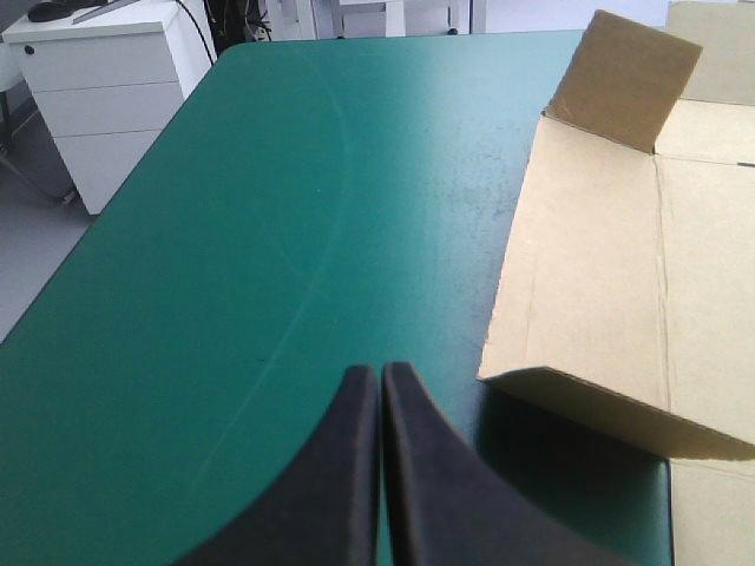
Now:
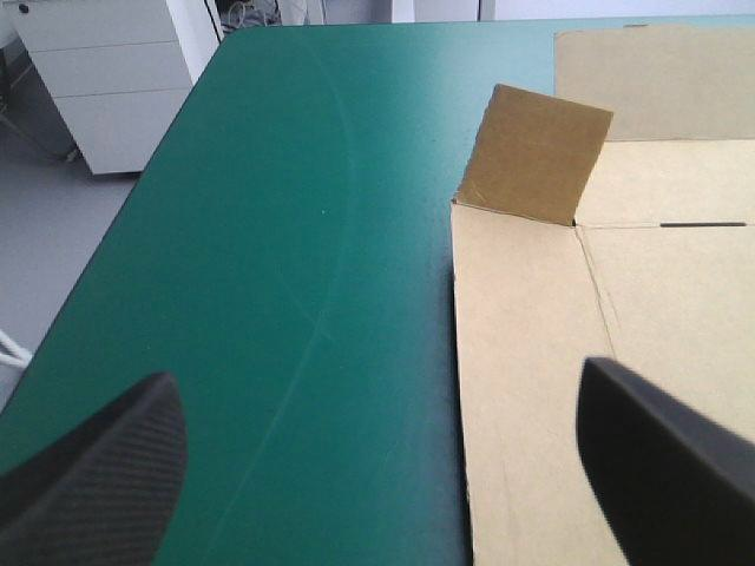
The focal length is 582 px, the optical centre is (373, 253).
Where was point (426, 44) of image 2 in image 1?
[418, 53]
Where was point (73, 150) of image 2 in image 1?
[71, 192]
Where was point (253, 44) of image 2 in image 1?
[251, 55]
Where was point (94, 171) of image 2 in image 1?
[91, 211]
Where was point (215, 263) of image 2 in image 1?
[211, 235]
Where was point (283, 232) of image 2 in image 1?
[279, 208]
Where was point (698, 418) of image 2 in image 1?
on the gripper
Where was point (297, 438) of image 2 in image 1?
[292, 384]
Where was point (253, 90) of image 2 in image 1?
[251, 92]
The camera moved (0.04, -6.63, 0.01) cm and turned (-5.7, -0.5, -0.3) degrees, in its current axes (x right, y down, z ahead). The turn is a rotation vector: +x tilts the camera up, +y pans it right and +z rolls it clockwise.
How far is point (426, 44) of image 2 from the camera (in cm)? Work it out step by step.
Same point in image 1: (418, 53)
Lens distortion: small
Corrected for the turn = (418, 53) rotated by (5.7, 0.5, 0.3) degrees = (426, -14)
Shift in y = -14 − 44 = -58 px
Pixels from centre = -14 − 253 = -267 px
Depth = (focal length × move down − pixels from centre × move ahead) ÷ shift = (582 × (-6.63) − (-267) × 0.01) ÷ (-58) = (-3858.66 − (-2.67)) ÷ (-58) = -3855.99 ÷ (-58) = 66.5 cm
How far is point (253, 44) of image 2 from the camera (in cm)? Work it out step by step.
Same point in image 1: (251, 55)
Lens distortion: small
Corrected for the turn = (251, 55) rotated by (5.7, 0.5, 0.3) degrees = (253, -12)
Shift in y = -12 − 44 = -56 px
Pixels from centre = -12 − 253 = -265 px
Depth = (focal length × move down − pixels from centre × move ahead) ÷ shift = (582 × (-6.63) − (-265) × 0.01) ÷ (-56) = (-3858.66 − (-2.65)) ÷ (-56) = -3856.01 ÷ (-56) = 68.9 cm
